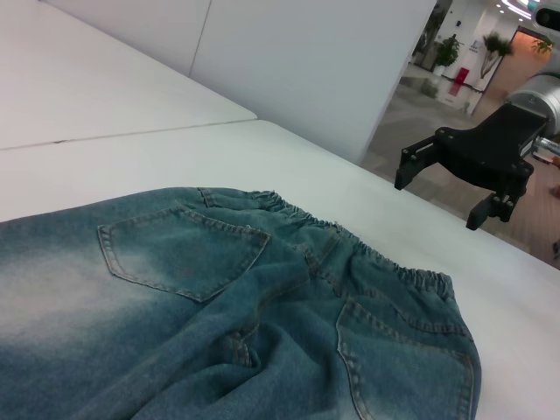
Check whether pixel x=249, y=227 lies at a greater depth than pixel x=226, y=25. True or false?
false

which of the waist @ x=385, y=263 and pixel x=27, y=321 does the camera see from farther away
Probably the waist @ x=385, y=263.

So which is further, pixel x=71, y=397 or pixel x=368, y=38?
pixel x=368, y=38

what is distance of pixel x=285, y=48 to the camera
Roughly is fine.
The depth is 946 millimetres.

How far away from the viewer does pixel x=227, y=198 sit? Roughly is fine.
Close to 536 millimetres.

